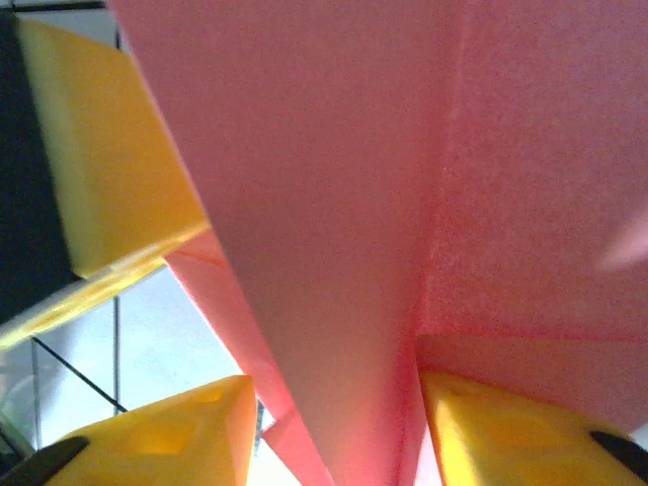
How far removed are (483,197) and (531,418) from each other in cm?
4.1

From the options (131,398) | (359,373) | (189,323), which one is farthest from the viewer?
(131,398)

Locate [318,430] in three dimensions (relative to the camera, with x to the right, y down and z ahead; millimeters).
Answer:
(-1, 36, 78)

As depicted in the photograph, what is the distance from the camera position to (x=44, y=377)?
0.889 feet

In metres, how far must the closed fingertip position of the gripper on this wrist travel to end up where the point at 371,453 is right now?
0.017

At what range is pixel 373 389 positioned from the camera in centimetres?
8.5

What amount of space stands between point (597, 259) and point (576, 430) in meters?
0.033

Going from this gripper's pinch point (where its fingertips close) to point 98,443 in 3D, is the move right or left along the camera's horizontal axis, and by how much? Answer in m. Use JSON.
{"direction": "left", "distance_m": 0.038}

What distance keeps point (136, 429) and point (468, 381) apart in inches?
2.49

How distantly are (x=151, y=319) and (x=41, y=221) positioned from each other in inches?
5.81

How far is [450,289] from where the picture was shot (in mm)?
87

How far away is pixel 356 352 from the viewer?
0.078 metres

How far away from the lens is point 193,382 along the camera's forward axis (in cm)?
17.9

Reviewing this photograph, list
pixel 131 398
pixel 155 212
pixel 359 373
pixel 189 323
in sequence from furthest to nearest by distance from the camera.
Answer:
pixel 131 398 → pixel 189 323 → pixel 359 373 → pixel 155 212

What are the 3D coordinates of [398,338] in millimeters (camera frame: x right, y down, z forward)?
(16, 20, 86)

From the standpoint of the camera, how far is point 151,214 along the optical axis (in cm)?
6.0

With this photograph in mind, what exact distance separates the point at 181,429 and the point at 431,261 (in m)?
0.059

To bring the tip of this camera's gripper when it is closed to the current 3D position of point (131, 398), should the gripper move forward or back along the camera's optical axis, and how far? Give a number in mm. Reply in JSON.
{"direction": "forward", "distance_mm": 119}

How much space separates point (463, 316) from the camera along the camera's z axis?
88 mm

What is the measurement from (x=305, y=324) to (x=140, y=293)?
0.497 ft

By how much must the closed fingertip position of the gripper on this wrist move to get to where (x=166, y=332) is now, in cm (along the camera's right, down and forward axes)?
(-7.5, 0.5, 9.2)

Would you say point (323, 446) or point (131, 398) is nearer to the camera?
point (323, 446)

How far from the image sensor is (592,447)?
0.192 ft

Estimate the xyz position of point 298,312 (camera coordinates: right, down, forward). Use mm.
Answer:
(-4, 11, 65)

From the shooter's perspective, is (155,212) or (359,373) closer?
(155,212)

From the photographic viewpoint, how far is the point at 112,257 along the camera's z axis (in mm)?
56

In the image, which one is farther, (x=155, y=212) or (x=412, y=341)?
(x=412, y=341)
